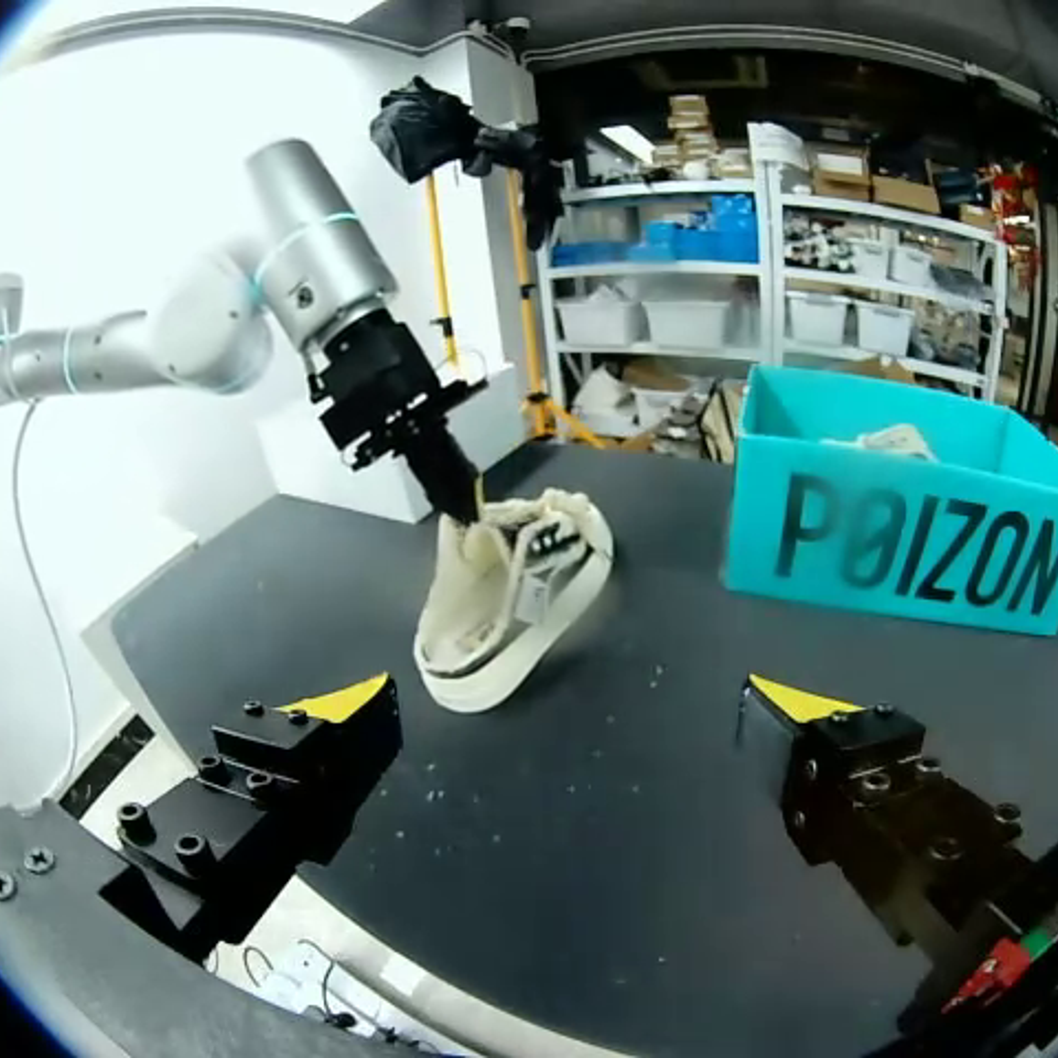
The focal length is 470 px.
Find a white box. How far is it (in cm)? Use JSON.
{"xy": [818, 314], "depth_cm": 175.6}
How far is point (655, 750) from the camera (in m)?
0.29
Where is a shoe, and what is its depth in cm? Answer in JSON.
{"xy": [519, 571], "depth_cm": 34.4}
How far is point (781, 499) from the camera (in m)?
0.36
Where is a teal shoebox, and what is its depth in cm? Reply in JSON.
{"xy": [887, 508], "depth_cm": 31.6}
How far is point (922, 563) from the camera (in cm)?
32.0
